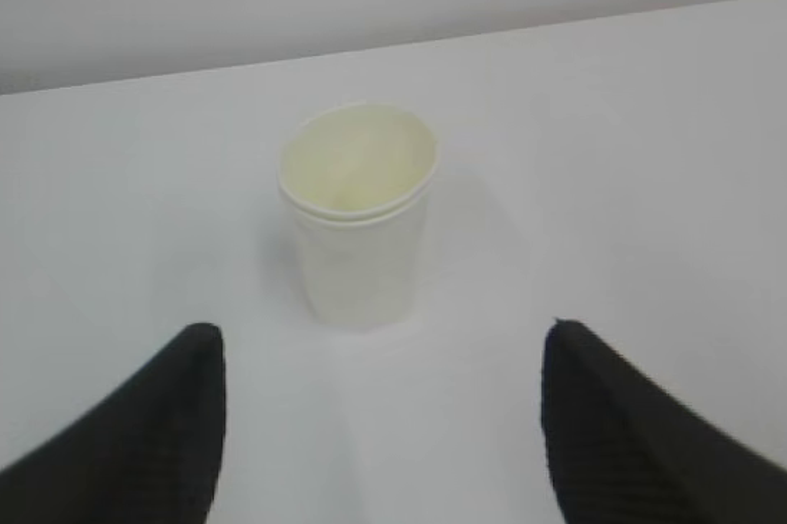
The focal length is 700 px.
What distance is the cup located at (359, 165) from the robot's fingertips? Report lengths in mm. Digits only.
216
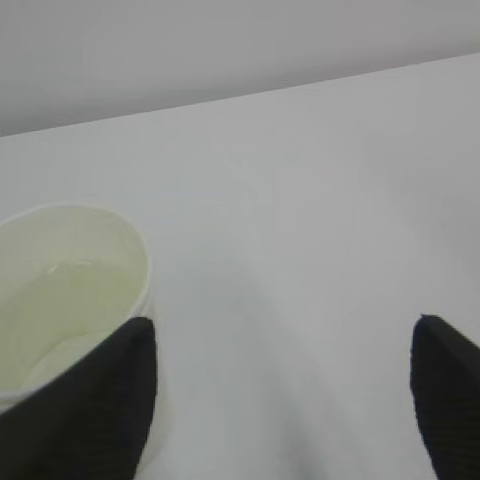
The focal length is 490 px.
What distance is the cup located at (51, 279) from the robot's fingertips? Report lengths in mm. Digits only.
106
